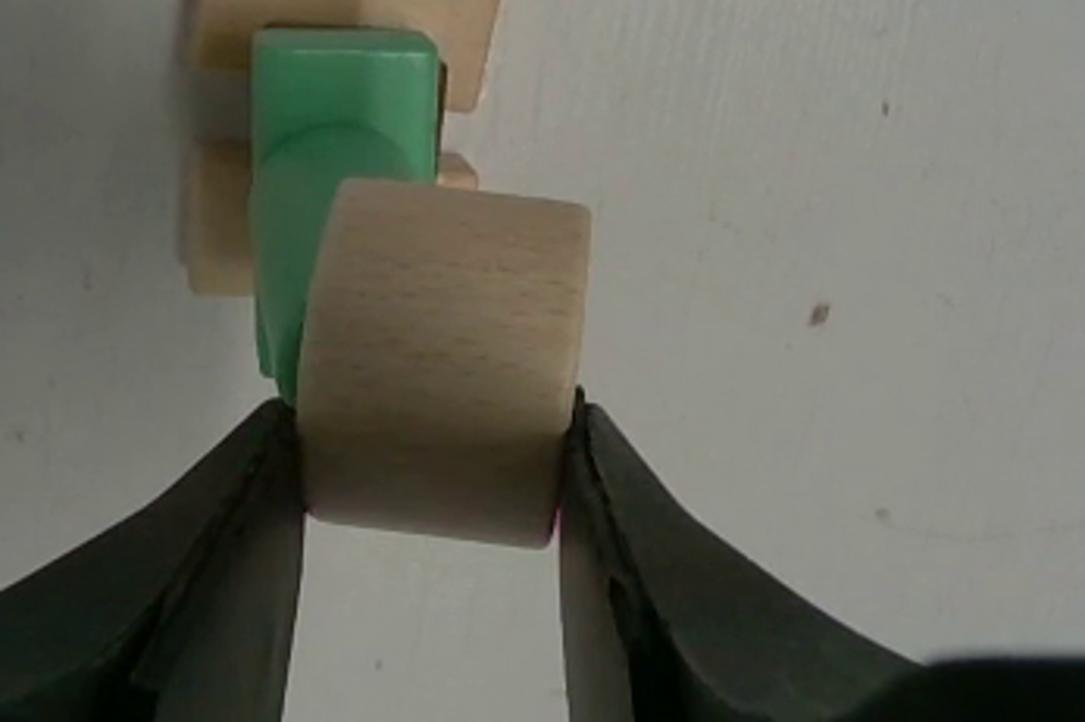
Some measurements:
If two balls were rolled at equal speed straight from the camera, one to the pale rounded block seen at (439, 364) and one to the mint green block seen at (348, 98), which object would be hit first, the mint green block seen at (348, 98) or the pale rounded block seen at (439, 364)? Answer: The pale rounded block
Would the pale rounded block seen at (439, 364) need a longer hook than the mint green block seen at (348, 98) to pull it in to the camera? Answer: No
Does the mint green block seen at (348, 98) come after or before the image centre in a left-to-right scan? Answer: Before
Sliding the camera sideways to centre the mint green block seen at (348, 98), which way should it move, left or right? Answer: Left
